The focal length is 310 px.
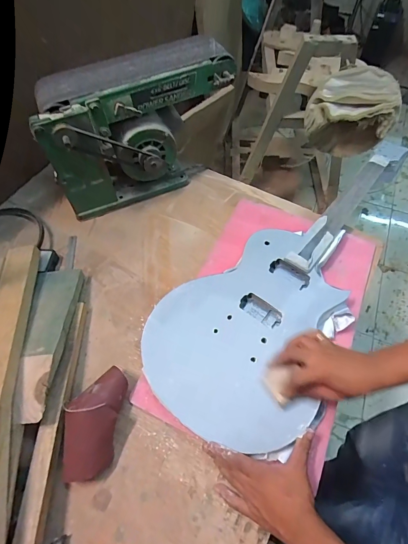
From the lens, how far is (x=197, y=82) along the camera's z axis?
656 millimetres

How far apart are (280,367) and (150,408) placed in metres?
0.24

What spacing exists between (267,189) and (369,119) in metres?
0.90

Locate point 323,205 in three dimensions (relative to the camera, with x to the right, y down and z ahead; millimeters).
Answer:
(592, -329, 1525)

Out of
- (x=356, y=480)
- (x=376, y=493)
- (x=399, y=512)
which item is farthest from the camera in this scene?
(x=356, y=480)

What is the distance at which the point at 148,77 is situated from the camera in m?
0.61

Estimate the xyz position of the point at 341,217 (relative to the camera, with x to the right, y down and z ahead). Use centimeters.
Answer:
(30.6, -12.0, 68.8)

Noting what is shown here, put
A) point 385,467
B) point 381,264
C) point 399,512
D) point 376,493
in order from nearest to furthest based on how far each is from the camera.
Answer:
point 399,512 → point 385,467 → point 376,493 → point 381,264

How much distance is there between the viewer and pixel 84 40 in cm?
86.3

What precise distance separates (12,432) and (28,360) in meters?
0.11

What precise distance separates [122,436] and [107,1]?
3.359ft

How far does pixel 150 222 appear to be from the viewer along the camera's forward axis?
2.531 feet

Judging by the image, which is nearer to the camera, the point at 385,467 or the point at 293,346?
the point at 293,346

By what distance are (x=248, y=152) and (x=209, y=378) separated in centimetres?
150.8

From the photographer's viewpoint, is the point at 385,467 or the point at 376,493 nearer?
the point at 385,467

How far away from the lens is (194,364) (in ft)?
1.75

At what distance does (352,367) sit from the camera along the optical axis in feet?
1.44

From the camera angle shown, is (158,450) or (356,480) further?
(356,480)

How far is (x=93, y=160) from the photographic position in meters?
0.66

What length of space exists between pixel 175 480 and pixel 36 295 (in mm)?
418

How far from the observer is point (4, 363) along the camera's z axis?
0.48 m

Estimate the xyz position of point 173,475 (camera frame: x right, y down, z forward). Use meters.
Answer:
(-0.049, 0.325, 0.493)

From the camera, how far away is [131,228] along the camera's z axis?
0.76m
